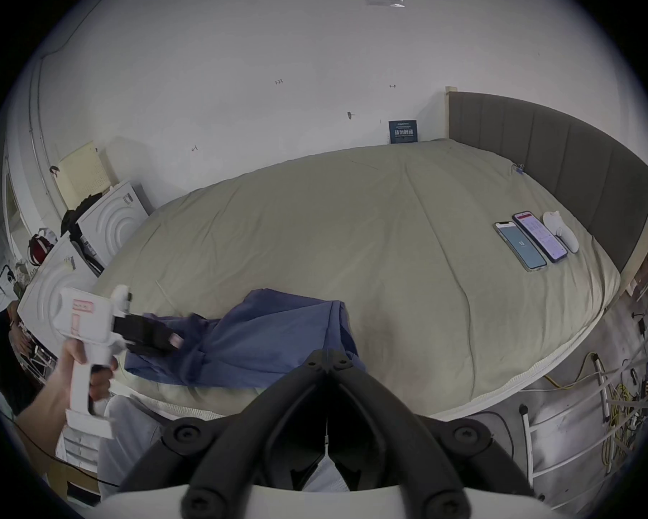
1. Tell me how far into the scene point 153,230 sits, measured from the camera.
78.4 centimeters
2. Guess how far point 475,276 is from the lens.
27.7 centimeters
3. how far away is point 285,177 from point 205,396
77.8 centimeters
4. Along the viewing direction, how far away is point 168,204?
105.7 centimeters
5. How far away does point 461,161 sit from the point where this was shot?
60.2 centimeters
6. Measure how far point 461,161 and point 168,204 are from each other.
160.8 centimeters
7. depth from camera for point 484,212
38.2 centimeters
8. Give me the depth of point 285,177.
78.4 centimeters
